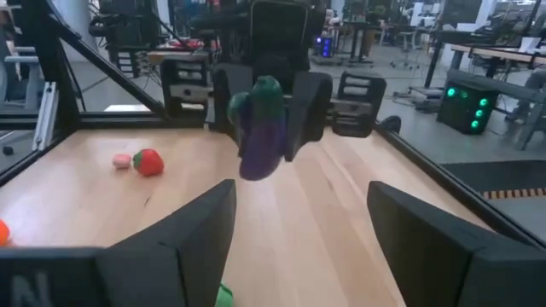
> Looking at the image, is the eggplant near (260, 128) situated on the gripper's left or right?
left
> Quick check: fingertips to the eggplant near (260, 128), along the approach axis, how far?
approx. 4.8 cm
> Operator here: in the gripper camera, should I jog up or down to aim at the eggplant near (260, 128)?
up
